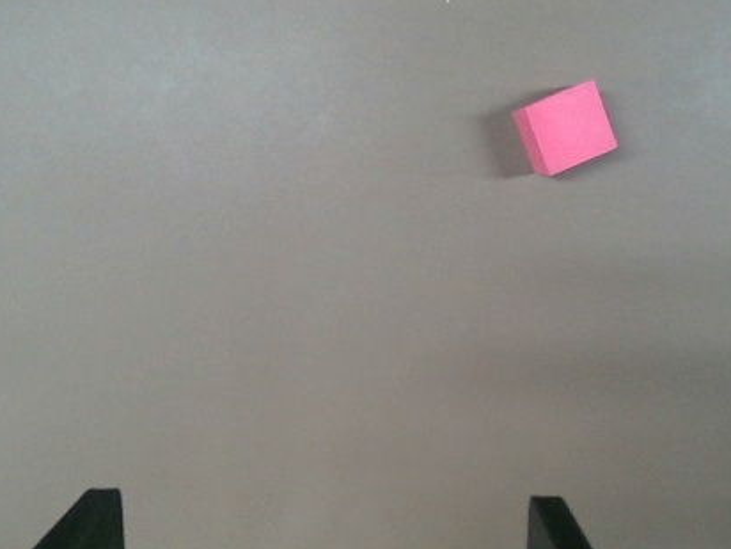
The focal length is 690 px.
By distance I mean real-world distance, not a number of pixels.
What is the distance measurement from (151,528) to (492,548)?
0.344 m

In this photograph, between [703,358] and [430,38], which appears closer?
[430,38]

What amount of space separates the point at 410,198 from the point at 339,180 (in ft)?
0.218

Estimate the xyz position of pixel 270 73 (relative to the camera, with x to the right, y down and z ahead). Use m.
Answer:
(-0.085, -0.179, 0.613)

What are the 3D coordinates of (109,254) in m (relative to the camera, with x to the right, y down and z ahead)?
(-0.242, -0.018, 0.649)

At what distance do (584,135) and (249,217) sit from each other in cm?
30.2

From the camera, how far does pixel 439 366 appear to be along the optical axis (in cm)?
65.3

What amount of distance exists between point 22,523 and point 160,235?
33.8 cm

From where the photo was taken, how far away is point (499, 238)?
630mm

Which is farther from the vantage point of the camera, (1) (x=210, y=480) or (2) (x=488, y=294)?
(1) (x=210, y=480)

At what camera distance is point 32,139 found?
0.633 metres

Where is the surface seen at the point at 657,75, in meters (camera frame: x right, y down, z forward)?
(0.256, -0.175, 0.599)

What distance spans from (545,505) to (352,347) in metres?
0.515

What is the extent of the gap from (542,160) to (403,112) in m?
0.130

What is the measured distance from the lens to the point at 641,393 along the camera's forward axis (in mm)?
649

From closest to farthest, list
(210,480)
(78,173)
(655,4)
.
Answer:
(655,4) < (78,173) < (210,480)

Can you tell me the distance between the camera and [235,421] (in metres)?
0.672

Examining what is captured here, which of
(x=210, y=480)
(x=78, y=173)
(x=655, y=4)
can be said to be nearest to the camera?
(x=655, y=4)

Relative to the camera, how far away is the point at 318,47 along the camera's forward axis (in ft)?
1.992

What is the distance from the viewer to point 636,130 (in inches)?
23.94

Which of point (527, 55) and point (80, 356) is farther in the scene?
point (80, 356)

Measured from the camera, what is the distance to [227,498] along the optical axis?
686 mm

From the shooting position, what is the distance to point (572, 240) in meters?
0.627
